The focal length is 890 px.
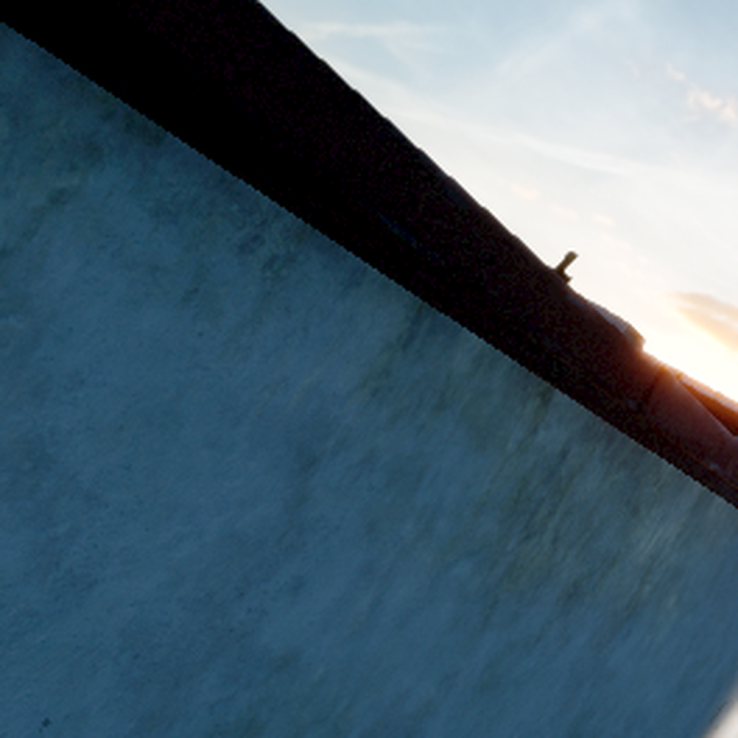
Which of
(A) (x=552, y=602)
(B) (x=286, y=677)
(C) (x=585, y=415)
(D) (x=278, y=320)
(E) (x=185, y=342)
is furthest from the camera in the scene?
(A) (x=552, y=602)

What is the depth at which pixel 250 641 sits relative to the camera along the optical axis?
2.45 metres

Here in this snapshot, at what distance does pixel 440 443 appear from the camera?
2587mm

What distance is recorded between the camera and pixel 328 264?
201cm

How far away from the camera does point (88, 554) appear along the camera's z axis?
6.48ft

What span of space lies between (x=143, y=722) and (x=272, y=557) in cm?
50

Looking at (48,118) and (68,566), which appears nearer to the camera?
(48,118)

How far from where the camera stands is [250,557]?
2300 millimetres

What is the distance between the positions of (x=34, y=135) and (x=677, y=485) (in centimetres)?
320

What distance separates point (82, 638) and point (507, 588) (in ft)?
5.46

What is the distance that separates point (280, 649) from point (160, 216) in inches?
53.9

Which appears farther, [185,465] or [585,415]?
[585,415]

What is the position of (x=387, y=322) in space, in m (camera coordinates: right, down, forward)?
(0.06, -0.11, 2.21)

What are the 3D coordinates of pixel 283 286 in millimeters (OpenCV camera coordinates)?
(-170, -177, 1959)

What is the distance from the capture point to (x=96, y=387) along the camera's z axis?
179 cm

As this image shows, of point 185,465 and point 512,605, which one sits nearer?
point 185,465

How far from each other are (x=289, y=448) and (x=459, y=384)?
0.56 meters

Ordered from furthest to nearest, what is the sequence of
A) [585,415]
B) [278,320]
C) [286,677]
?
[585,415], [286,677], [278,320]

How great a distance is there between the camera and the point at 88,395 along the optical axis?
5.88ft

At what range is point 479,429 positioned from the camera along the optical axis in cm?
268

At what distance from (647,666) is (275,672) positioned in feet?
9.64

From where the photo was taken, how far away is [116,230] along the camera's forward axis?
5.46 ft

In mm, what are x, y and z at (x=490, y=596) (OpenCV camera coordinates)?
(456, 824, 3222)
